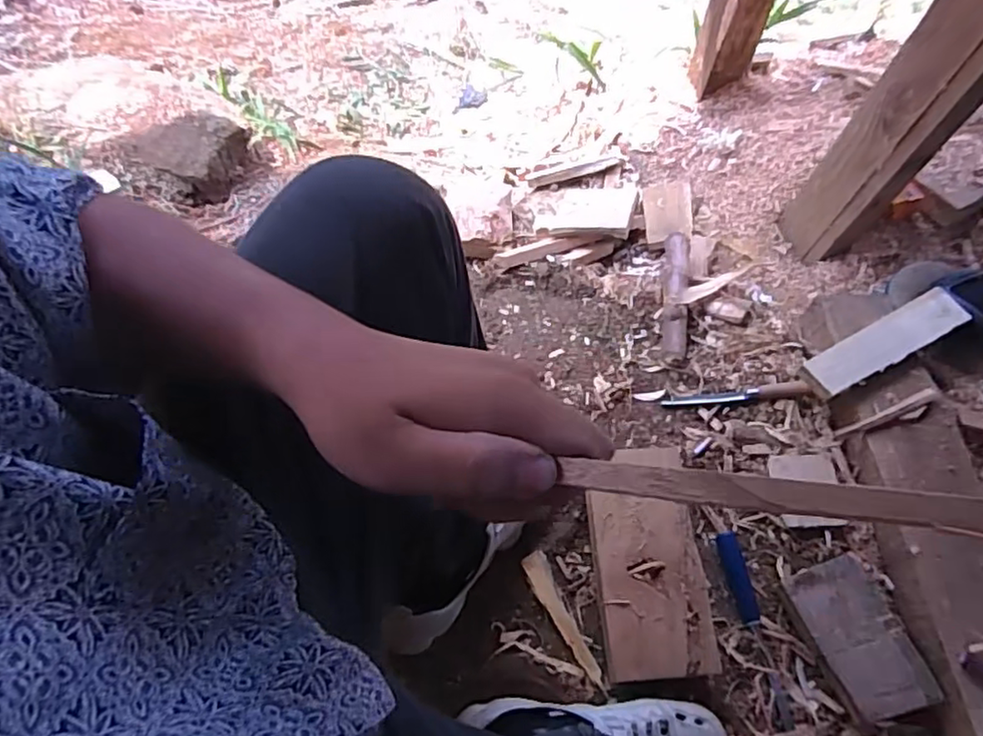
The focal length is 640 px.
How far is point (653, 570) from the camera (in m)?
0.724
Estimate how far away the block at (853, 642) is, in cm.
71.9
